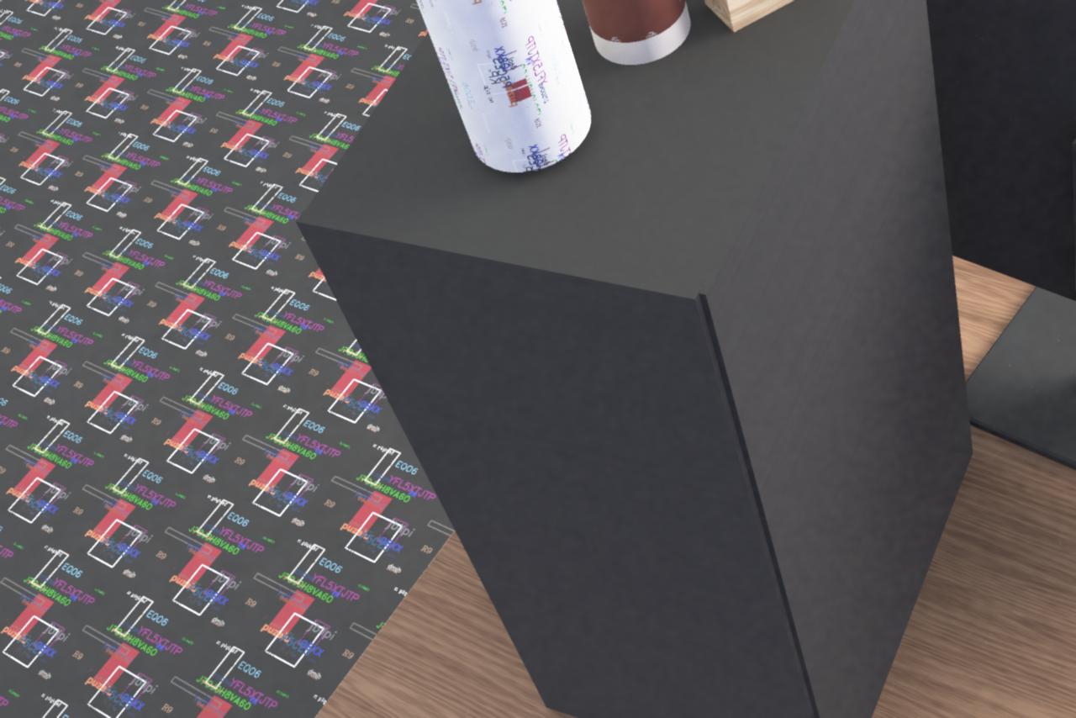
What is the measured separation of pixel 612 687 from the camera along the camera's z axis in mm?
1179

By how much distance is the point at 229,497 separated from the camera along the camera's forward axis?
7.563 ft

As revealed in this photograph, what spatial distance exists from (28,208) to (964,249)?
1895 mm

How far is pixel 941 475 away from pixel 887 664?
0.141 metres

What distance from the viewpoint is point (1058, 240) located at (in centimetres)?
122.8

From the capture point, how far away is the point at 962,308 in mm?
1401

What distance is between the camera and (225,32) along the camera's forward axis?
2.973m

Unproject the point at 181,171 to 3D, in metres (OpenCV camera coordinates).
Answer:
(-0.571, -0.299, 2.764)

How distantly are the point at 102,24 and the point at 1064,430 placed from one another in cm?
223.5

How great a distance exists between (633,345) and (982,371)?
0.597 meters

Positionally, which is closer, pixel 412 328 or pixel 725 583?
pixel 412 328

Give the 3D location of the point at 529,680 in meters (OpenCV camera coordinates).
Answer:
(-0.007, 0.239, 1.283)

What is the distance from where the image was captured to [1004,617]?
1.219m

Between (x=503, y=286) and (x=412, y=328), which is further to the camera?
(x=412, y=328)

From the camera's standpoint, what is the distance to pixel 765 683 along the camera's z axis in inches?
41.95

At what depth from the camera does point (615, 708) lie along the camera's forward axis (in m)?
1.206

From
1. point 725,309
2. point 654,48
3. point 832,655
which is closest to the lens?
point 725,309

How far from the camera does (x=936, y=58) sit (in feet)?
3.844

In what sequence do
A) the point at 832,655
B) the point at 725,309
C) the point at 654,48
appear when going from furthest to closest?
1. the point at 832,655
2. the point at 654,48
3. the point at 725,309

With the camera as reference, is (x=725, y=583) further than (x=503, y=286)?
Yes

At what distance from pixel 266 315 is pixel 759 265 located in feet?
5.740

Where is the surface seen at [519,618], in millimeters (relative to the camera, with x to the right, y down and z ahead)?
(-12, 173, 1155)

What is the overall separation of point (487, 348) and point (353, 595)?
1.311 meters
